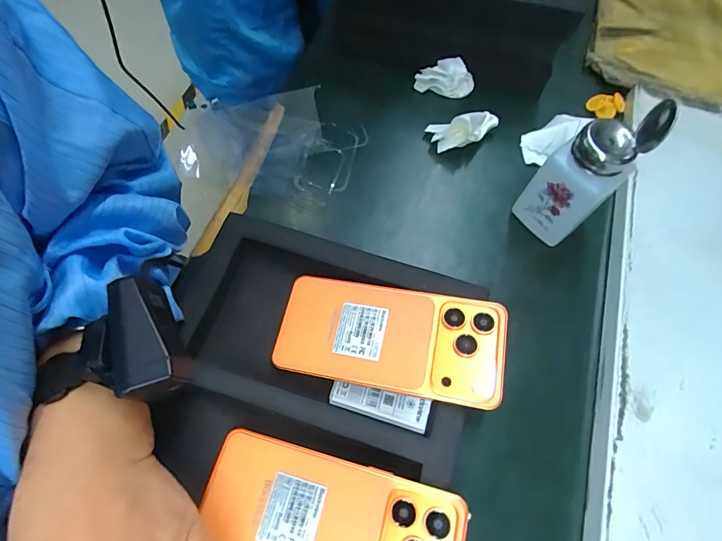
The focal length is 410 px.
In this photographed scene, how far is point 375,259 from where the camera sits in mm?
321

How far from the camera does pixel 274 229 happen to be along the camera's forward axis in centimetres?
33.0

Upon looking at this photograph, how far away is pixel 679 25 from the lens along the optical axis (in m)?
0.49

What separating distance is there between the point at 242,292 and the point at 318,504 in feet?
0.52

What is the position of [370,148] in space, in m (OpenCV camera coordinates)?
(0.009, -0.121, 0.402)

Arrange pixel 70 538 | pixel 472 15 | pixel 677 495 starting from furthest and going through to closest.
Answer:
pixel 472 15
pixel 677 495
pixel 70 538

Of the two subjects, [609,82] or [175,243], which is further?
[609,82]

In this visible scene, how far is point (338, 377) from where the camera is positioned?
287mm

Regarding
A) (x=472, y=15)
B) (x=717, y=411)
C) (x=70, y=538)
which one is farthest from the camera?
(x=472, y=15)

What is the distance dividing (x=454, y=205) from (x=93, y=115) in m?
0.29

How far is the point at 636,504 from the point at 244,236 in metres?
0.33

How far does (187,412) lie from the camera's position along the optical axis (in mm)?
293

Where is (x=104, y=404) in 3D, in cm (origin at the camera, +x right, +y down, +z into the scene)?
(-14.5, 7.6, 22.9)

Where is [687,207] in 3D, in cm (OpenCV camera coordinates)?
(30.0, -5.8, 37.3)

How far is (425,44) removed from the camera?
39.7 centimetres

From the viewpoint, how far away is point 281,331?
30.7 cm

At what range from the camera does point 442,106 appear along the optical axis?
1.415ft

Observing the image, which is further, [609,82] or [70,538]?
[609,82]

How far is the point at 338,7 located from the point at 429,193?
0.21 m

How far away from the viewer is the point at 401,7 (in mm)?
361

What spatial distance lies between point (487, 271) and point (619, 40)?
13.39 inches

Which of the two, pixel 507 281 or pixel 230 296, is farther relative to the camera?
pixel 507 281

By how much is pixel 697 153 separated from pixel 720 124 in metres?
0.06
